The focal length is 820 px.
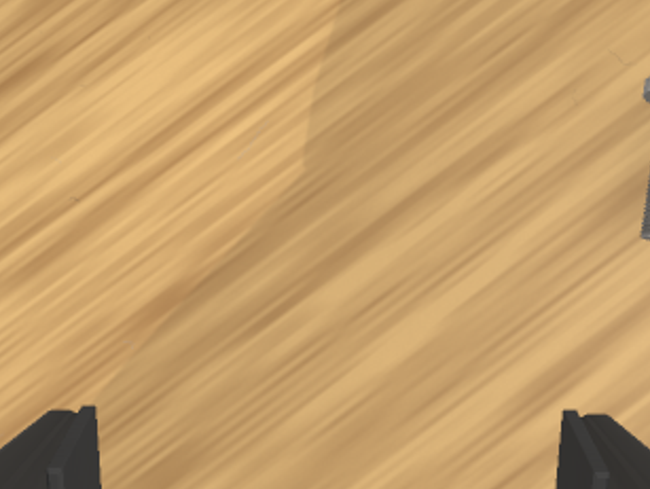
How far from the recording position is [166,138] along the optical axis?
227 millimetres

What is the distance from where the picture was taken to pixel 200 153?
0.225 meters

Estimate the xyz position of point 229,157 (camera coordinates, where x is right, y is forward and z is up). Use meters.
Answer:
(-0.026, 0.223, 0.024)

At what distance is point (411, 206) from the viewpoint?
0.211 m

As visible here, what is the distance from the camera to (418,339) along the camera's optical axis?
0.206m

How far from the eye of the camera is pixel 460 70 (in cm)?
21.4

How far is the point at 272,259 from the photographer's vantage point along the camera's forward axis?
216mm

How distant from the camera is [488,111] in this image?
211 millimetres

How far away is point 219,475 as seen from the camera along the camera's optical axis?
0.210 metres

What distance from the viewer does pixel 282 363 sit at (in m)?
0.211
